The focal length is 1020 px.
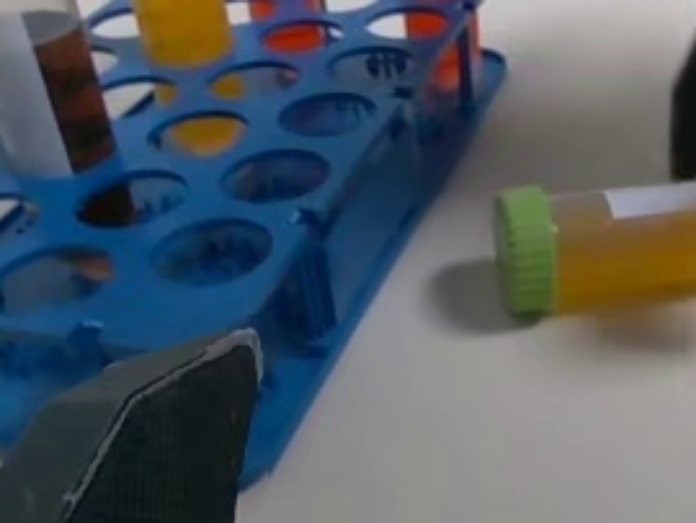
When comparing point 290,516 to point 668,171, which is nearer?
point 290,516

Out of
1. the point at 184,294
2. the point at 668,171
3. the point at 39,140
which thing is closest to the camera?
the point at 184,294

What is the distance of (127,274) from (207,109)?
0.261ft

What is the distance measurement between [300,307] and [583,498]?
0.084m

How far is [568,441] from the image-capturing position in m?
0.236

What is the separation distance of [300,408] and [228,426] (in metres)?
0.158

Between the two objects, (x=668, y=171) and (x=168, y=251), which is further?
(x=668, y=171)

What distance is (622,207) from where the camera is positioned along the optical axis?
0.261 meters

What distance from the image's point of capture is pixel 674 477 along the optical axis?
22.2cm

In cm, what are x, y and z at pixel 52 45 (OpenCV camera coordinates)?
(-7.0, -5.2, 26.0)

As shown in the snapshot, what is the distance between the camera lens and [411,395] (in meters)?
0.257

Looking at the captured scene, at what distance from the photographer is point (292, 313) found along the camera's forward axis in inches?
10.27

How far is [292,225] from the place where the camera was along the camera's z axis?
24.3 cm

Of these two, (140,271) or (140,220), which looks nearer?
(140,271)

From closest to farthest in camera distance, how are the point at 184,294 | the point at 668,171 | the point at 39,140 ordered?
the point at 184,294 → the point at 39,140 → the point at 668,171

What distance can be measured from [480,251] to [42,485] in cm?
24.2

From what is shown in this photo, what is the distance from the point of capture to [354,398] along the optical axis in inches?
10.17

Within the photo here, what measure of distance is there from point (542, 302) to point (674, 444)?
52 millimetres

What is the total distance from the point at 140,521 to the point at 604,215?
0.666ft

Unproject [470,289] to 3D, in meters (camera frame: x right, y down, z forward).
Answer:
(0.035, 0.008, 0.289)

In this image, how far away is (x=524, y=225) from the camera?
0.258m

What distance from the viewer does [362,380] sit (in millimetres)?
263

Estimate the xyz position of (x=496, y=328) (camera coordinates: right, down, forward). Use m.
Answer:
(0.040, 0.018, 0.274)
